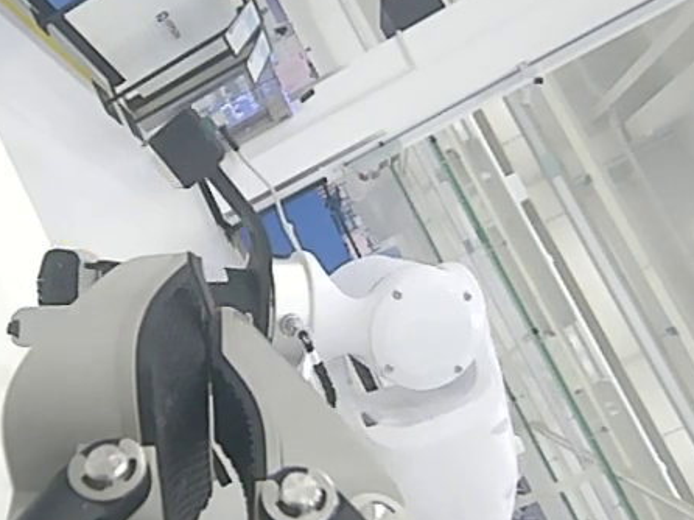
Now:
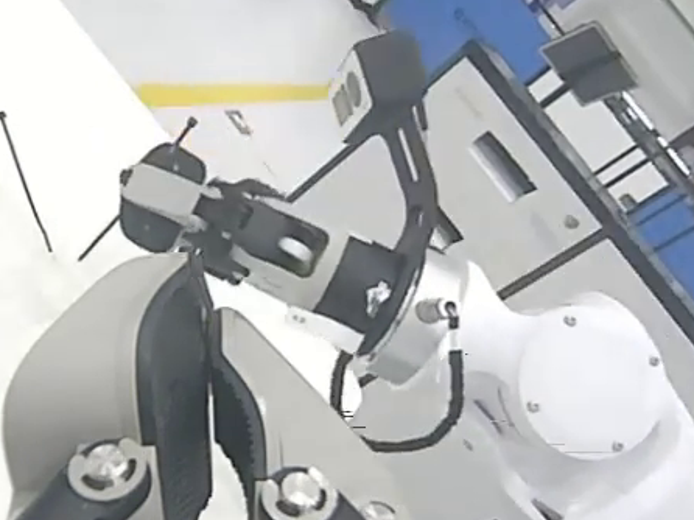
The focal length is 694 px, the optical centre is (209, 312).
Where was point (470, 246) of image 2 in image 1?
hidden
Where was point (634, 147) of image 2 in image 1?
hidden
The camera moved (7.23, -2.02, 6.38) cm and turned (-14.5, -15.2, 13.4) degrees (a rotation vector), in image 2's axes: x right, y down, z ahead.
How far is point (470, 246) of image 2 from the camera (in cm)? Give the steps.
In image 1: hidden, so can't triangulate
Depth ≈ 110.2 cm
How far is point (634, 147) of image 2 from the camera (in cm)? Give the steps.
In image 1: hidden, so can't triangulate
Depth ≈ 360.9 cm
